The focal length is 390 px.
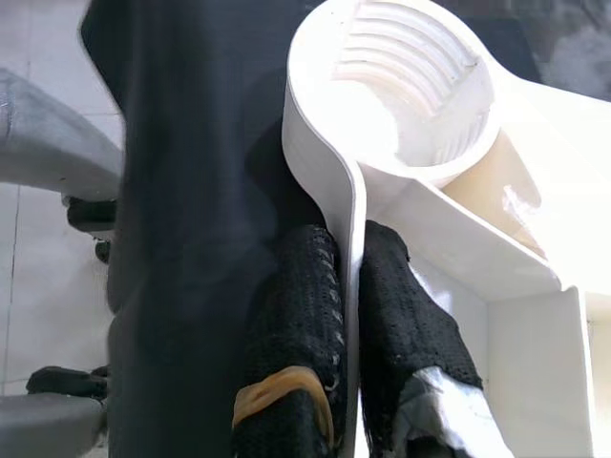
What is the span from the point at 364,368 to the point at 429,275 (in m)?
0.088

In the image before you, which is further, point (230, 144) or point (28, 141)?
point (28, 141)

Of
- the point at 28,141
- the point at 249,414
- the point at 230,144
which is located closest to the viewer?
the point at 249,414

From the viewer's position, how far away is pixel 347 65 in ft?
0.503

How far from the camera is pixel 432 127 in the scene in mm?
163

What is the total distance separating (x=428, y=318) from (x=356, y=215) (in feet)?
0.102

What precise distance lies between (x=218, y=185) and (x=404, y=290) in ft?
0.300

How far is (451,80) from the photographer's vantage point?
0.152 meters

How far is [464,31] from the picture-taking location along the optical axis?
15.1cm

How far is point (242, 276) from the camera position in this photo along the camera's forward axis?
10.9cm

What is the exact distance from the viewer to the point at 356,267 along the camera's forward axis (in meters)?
0.079

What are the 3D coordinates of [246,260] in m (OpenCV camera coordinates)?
(-0.019, 0.011, 0.127)

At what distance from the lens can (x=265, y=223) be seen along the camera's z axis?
136 millimetres

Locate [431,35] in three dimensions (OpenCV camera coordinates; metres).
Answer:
(0.046, -0.070, 0.141)

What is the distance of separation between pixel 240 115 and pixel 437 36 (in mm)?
79

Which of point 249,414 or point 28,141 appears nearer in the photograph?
point 249,414

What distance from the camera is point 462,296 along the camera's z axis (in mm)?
156

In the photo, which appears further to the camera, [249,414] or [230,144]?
[230,144]

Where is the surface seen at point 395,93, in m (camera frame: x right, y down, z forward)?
(0.039, -0.057, 0.166)

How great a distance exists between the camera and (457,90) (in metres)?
0.151

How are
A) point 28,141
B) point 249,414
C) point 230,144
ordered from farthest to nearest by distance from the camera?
point 28,141, point 230,144, point 249,414

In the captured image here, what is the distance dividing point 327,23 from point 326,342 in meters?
0.101

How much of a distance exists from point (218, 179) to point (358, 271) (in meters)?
0.080
